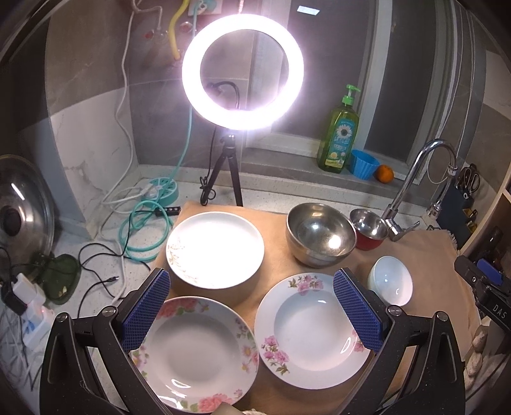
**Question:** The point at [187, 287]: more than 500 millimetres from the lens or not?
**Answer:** No

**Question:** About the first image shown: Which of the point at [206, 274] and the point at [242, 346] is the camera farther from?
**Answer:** The point at [206, 274]

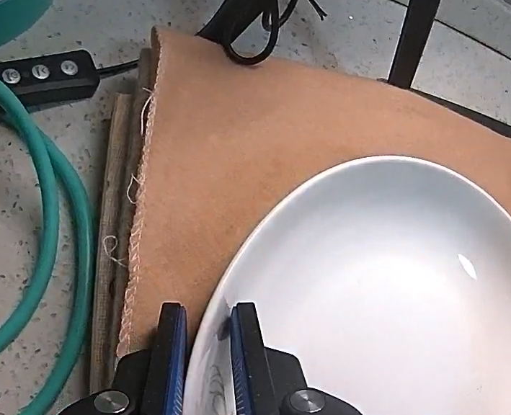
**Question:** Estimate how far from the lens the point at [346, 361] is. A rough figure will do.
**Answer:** About 146 millimetres

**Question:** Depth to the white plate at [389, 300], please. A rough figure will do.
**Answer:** About 160 millimetres

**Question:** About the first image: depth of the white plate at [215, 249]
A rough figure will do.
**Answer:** About 364 millimetres

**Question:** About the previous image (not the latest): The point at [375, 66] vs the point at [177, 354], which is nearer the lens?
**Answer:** The point at [177, 354]

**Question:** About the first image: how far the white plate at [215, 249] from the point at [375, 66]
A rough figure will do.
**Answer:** About 709 millimetres

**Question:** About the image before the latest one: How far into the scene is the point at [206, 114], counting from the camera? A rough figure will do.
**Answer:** About 337 millimetres

